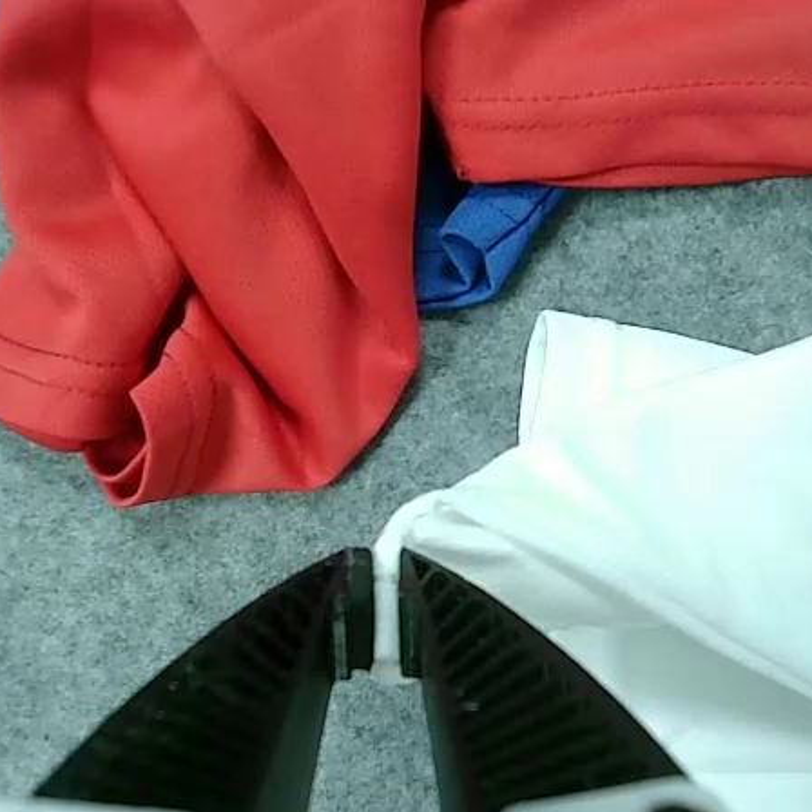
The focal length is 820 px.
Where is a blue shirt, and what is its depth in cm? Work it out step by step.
Pixel: (473, 245)
Endpoints: (426, 310), (486, 186)
Size in pixels = sqrt((486 - 426)^2 + (310 - 186)^2) = 138 px
Physical size: about 3.1 cm
Depth = focal length * physical size / size in pixels = 820 * 3.1 / 138 = 18.4 cm
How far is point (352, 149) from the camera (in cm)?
15.6
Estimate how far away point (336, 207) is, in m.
0.16
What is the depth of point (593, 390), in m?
0.18
